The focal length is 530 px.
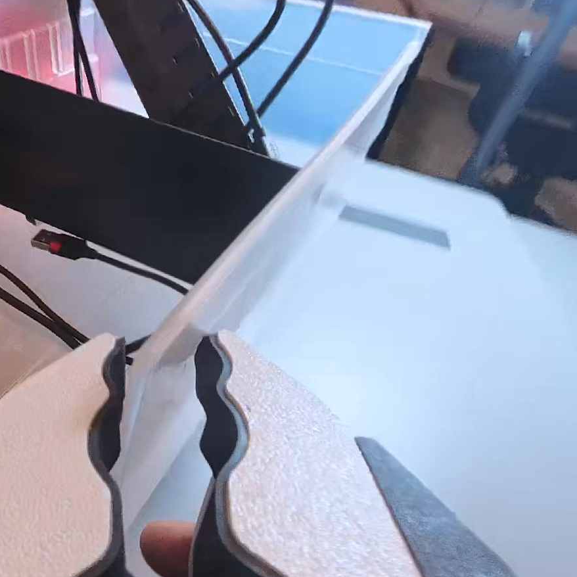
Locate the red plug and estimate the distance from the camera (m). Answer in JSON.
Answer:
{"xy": [51, 243], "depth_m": 0.258}

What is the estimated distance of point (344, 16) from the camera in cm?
35.0

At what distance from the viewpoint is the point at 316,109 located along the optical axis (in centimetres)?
38.5

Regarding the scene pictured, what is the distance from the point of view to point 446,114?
13.267ft

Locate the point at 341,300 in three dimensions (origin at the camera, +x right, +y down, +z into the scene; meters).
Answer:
(0.039, 0.016, 0.481)

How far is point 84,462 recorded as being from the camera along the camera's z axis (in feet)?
0.26

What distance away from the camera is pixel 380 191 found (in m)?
0.70

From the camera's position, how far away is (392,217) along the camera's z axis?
0.65 m

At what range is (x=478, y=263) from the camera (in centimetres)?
62.7

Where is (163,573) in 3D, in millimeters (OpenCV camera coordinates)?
(-40, 92, 154)

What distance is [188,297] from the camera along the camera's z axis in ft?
0.43

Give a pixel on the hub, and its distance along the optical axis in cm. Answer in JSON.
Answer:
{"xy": [171, 62], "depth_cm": 26.4}
